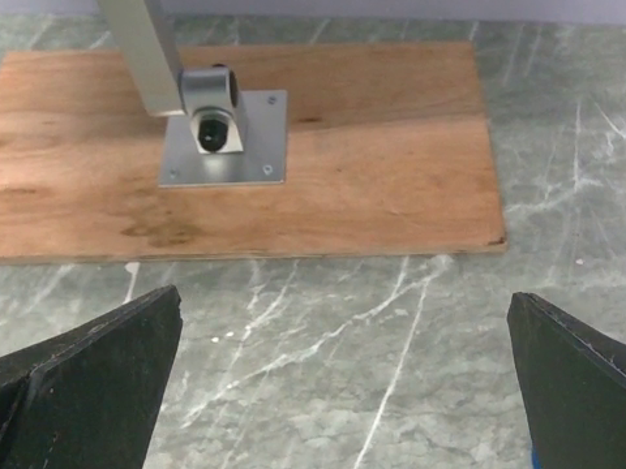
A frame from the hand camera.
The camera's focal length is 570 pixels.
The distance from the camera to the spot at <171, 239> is 437 millimetres.
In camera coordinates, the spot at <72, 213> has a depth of 455 millimetres.
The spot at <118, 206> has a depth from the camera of 454 millimetres.
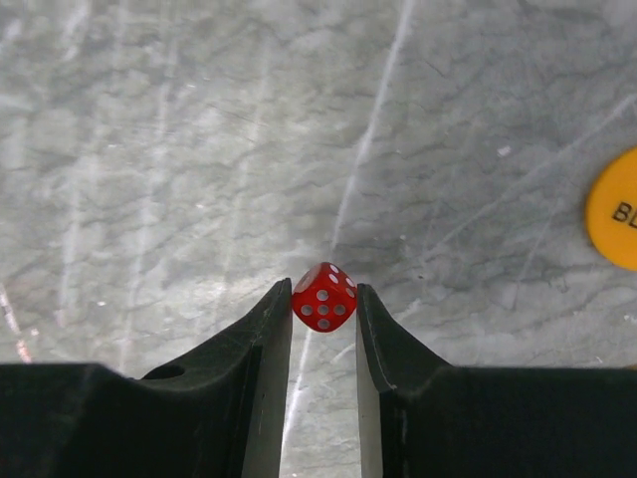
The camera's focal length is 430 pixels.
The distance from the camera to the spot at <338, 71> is 150 millimetres.
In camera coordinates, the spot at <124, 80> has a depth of 159 millimetres.
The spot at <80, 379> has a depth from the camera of 34 millimetres.
